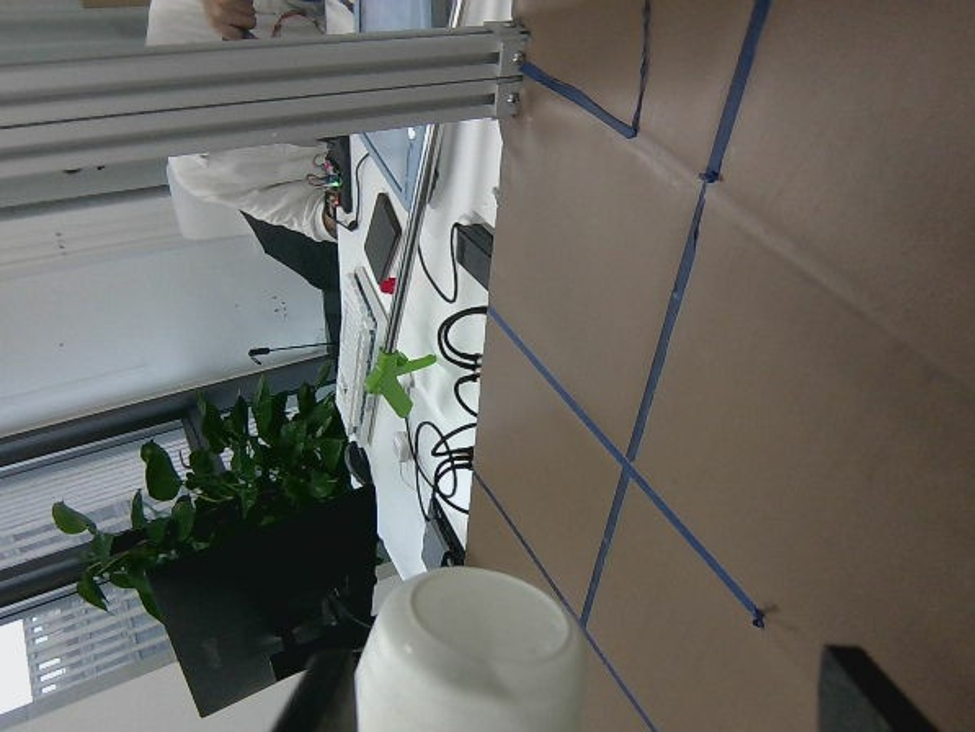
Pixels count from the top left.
**Question:** Camera view: the white cup left or right of the gripper?
**Answer:** left

**Question:** Estimate the camera's range to the white cup.
**Answer:** 18 centimetres

